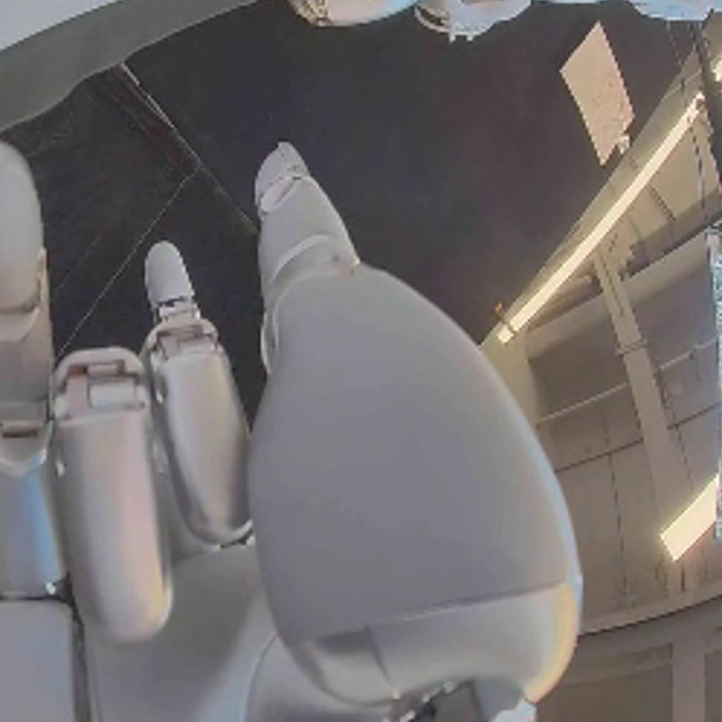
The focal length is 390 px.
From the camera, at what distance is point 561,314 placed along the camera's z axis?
273.5 cm

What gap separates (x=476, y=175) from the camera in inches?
39.39

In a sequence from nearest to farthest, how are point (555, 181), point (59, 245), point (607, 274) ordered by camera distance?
1. point (59, 245)
2. point (555, 181)
3. point (607, 274)

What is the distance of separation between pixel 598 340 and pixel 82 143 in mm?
2955

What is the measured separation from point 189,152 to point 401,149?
1.812 feet

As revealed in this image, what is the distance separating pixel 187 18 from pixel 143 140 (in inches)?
20.11

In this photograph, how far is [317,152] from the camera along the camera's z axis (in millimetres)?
925

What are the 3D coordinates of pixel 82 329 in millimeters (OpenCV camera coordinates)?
(-529, -39, 620)

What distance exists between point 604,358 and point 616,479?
0.65 metres

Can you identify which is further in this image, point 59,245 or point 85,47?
point 59,245

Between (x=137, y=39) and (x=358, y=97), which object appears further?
(x=358, y=97)

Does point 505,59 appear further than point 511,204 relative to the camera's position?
No

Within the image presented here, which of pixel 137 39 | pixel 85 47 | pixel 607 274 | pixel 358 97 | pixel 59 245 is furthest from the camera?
pixel 607 274

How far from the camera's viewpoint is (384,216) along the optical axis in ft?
3.36

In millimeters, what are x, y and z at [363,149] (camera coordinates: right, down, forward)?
(17, -429, 938)

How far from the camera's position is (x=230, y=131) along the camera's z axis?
0.87m

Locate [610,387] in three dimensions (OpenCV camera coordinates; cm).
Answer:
(167.9, 17.2, 239.5)

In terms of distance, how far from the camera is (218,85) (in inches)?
31.90

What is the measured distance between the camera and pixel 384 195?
1.00 m

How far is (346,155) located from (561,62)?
64.7 centimetres

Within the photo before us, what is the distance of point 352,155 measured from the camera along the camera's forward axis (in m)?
0.94

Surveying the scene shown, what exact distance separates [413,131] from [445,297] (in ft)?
1.29

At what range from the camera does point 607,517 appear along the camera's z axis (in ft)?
7.09
